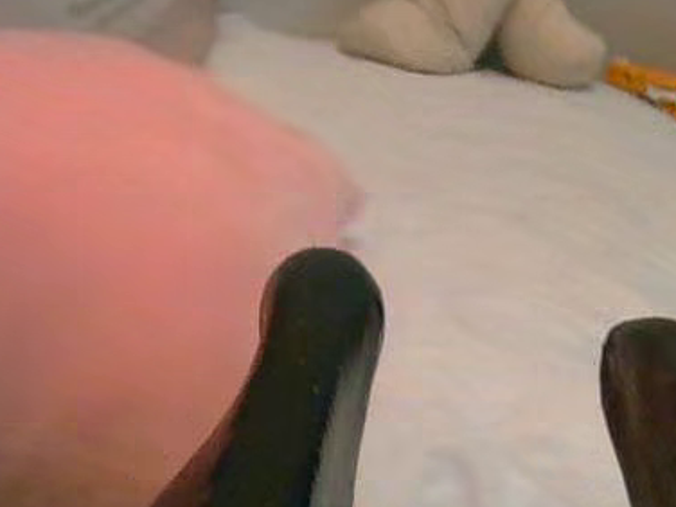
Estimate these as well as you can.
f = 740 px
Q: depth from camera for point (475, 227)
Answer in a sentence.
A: The range from the camera to point (475, 227) is 66.7 centimeters.
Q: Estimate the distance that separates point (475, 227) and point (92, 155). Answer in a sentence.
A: Measured point to point, point (475, 227) and point (92, 155) are 44.3 centimeters apart.
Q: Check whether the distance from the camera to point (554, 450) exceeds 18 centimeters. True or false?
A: true
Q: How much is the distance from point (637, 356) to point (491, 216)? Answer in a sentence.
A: The distance from point (637, 356) to point (491, 216) is 61.9 centimeters.
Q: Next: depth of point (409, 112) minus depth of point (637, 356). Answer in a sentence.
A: Measured from the camera, point (409, 112) sits behind point (637, 356) by 90.1 centimeters.
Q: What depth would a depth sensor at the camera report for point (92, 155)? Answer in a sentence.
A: Point (92, 155) lies at roughly 27.9 centimeters from the camera.
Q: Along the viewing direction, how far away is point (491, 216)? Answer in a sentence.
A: Looking through the camera, point (491, 216) is about 69.8 centimeters away.
